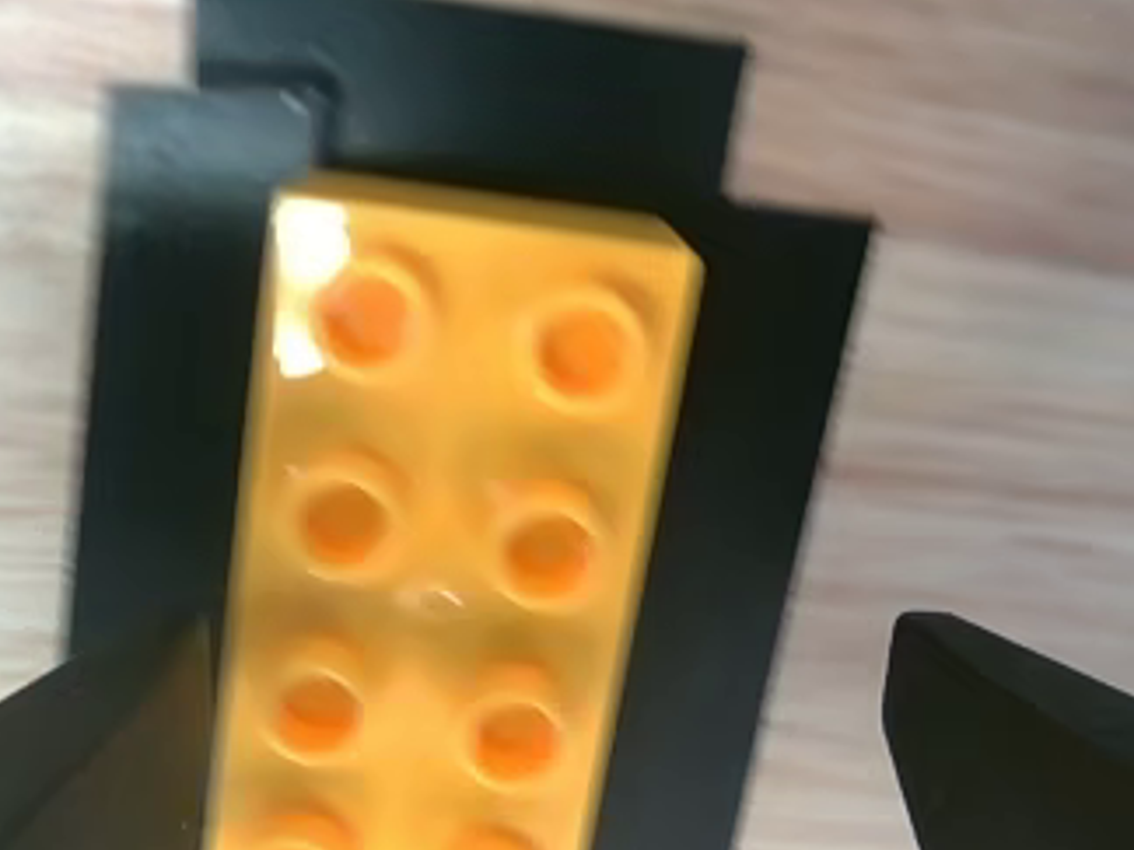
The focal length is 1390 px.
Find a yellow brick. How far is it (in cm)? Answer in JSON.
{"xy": [470, 355], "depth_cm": 10.8}
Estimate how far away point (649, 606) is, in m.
0.138
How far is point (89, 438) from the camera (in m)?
0.133
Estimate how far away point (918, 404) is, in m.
0.133
